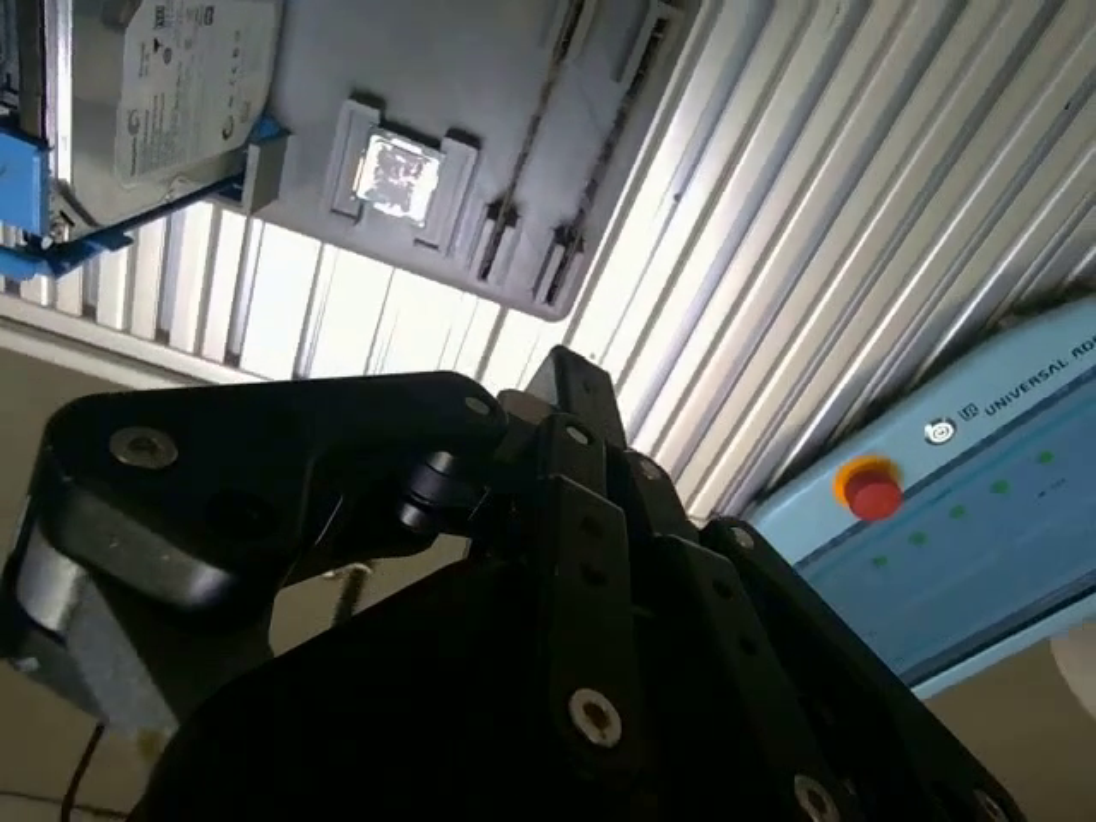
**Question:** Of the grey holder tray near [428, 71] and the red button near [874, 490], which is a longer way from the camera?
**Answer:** The red button

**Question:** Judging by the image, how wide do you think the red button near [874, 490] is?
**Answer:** 3.0 cm

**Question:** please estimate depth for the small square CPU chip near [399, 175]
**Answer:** 32.2 cm

